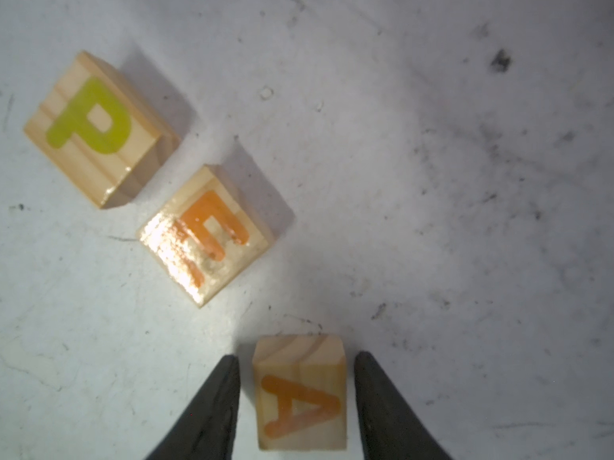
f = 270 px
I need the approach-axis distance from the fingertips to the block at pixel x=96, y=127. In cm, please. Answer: 1.5 centimetres
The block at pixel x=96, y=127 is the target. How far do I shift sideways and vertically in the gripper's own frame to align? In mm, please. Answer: 57 millimetres to the left, then 75 millimetres up
